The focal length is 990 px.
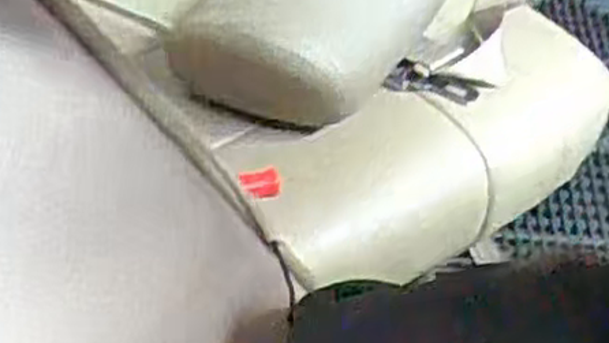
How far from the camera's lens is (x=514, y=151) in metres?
0.942

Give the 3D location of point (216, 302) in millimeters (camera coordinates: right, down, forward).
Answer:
(-43, 63, 480)

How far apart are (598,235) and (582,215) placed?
26mm

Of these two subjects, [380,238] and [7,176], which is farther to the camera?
[380,238]

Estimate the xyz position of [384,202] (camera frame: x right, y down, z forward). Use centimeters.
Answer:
(6.9, 2.7, 86.2)

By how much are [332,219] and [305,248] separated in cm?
3.4

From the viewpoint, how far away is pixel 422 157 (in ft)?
2.832

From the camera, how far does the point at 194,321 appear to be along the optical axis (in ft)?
1.550

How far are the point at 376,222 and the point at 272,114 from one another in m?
0.131

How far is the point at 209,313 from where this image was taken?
0.477 meters

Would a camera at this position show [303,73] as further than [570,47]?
No

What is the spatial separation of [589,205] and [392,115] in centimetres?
28.1

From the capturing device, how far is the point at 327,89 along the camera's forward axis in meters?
0.844

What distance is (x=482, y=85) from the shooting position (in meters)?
0.895

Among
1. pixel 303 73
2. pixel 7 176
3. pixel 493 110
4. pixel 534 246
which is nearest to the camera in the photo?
pixel 7 176

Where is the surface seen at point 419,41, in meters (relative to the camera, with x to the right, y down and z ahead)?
(0.104, -0.117, 0.894)

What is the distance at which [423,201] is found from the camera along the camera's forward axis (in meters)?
0.871

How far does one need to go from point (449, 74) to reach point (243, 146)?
195mm

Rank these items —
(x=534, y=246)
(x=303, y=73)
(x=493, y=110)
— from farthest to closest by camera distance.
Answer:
(x=534, y=246), (x=493, y=110), (x=303, y=73)

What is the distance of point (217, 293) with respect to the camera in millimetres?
483

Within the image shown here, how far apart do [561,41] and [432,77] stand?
0.489 ft

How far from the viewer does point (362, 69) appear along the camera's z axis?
2.804ft
